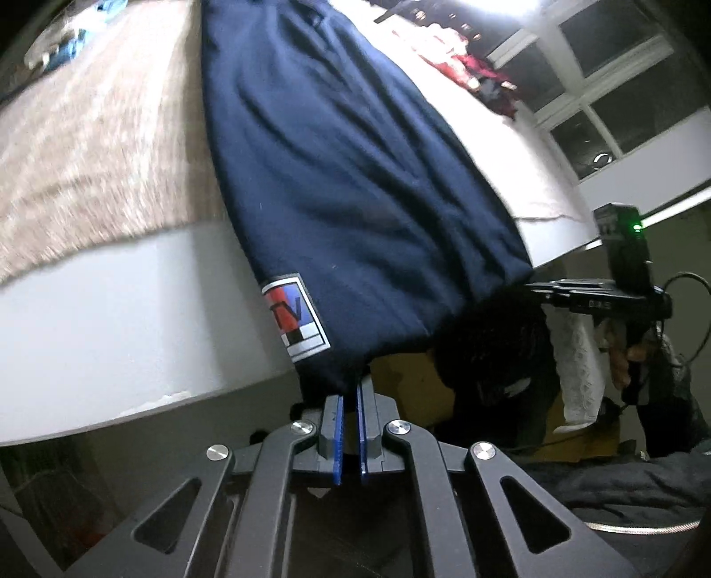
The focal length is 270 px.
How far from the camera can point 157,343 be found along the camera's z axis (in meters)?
0.100

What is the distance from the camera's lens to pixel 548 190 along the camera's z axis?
17.22 inches

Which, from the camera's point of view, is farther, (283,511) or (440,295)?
(440,295)

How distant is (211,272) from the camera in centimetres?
11.8

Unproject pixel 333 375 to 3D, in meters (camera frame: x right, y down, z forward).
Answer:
(-0.007, 0.029, 0.102)

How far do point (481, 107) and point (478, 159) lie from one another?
261mm

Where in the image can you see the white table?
[111,320]

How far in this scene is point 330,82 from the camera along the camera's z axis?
0.576ft

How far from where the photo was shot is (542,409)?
0.667 meters

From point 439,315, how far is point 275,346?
3.68 inches

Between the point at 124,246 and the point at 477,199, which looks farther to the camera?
the point at 477,199

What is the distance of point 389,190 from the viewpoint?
165 millimetres

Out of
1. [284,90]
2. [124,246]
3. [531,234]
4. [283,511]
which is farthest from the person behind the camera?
[531,234]

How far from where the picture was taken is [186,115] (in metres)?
0.126

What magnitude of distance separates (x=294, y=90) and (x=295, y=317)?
0.163 meters

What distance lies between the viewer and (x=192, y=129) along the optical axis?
126 millimetres

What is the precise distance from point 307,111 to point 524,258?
8.13 inches

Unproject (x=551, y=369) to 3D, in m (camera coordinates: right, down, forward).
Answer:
(0.688, 0.233, 0.731)
